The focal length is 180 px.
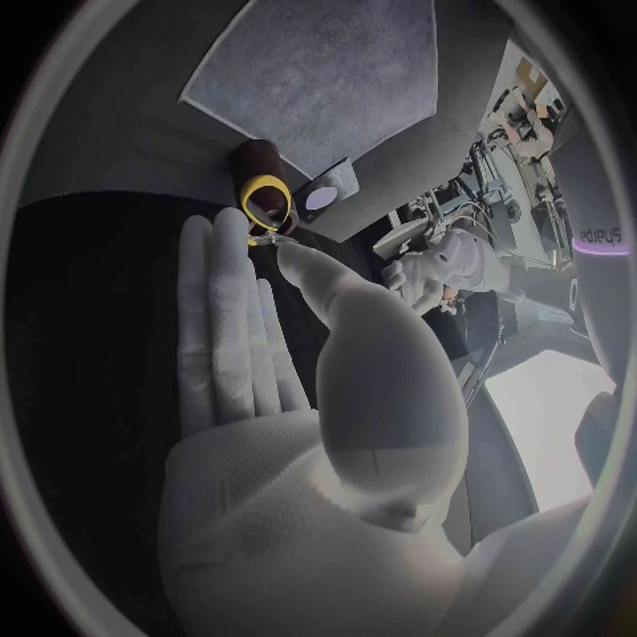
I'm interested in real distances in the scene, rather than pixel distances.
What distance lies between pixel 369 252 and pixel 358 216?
1847 millimetres

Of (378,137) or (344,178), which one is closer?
(378,137)

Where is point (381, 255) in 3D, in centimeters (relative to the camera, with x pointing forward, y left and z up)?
(185.4, -75.9, 55.3)

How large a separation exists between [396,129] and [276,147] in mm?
240

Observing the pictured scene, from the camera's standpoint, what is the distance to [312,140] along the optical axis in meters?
0.242

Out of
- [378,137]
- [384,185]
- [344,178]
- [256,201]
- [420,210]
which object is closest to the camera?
[256,201]

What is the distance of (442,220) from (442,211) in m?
0.069

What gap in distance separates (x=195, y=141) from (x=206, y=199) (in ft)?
0.335

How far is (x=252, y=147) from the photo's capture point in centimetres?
19.8

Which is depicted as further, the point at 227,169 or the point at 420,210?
the point at 420,210

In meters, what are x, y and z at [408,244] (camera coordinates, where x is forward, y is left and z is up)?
(1.780, -1.065, 0.655)

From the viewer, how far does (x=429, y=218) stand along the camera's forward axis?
4.162 ft

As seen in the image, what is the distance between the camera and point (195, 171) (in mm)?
194

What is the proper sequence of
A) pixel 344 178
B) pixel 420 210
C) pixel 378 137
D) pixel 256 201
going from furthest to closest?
pixel 420 210 → pixel 344 178 → pixel 378 137 → pixel 256 201

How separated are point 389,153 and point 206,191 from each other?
15.36 inches

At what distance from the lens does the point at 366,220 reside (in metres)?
0.671

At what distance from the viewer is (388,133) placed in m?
0.265

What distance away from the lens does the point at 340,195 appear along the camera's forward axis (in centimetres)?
42.5

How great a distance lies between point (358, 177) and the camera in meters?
0.388

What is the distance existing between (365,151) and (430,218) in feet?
4.509

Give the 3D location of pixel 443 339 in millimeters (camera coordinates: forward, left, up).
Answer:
(2085, -1813, -238)

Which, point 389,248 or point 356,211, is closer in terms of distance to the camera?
point 356,211

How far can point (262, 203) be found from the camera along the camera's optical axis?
0.198m
